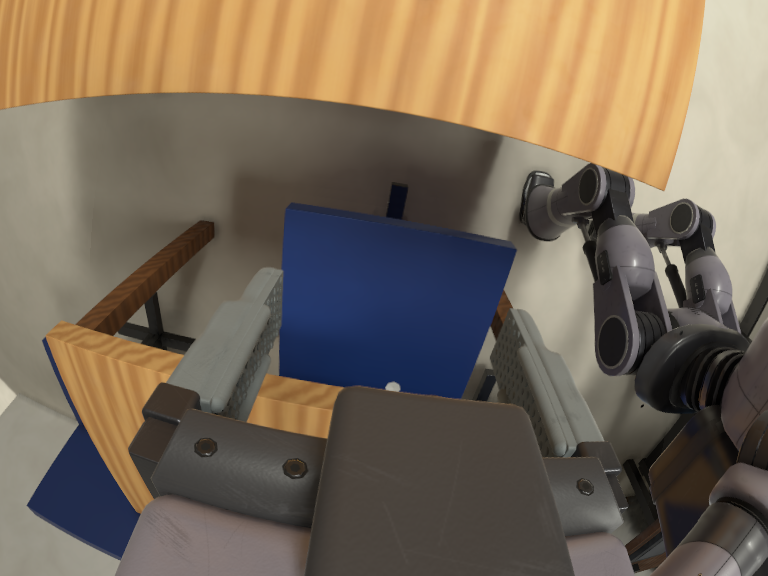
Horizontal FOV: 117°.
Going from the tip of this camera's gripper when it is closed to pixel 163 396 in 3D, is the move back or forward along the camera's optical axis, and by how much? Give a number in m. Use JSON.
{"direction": "back", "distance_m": 0.080}

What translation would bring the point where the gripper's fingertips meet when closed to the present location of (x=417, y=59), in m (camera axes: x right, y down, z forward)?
(0.030, -0.244, 0.174)

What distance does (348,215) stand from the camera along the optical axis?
703mm

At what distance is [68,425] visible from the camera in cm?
185.1

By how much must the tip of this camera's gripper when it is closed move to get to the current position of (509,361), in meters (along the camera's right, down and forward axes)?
(0.046, 0.017, -0.017)

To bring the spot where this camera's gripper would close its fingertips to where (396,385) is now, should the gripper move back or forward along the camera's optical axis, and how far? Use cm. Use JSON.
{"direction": "back", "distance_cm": 10.0}

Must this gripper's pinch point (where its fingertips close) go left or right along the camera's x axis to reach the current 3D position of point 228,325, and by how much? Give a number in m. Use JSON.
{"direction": "left", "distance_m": 0.052}

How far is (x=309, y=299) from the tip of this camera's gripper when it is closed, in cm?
64.1

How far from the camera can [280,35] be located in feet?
1.047

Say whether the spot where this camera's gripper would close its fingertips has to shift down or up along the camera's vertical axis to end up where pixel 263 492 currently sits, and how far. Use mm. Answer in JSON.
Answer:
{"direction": "down", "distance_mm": 23}

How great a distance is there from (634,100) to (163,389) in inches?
19.41

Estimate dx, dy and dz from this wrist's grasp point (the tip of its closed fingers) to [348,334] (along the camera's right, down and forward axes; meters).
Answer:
(-0.082, 0.090, 0.660)

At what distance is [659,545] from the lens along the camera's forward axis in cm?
95.0

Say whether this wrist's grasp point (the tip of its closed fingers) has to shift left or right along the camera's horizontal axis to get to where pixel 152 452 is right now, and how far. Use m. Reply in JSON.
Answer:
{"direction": "left", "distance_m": 0.055}

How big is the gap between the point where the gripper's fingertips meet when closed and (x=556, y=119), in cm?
33.3

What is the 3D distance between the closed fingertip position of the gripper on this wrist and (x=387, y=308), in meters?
0.626

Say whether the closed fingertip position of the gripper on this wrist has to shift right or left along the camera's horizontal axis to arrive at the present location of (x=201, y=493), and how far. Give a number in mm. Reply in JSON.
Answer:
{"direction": "left", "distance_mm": 35}

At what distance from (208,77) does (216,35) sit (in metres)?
0.049

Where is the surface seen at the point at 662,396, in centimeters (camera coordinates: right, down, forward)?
(49.9, 19.5, 52.3)

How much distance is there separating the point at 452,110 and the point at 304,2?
0.195 metres
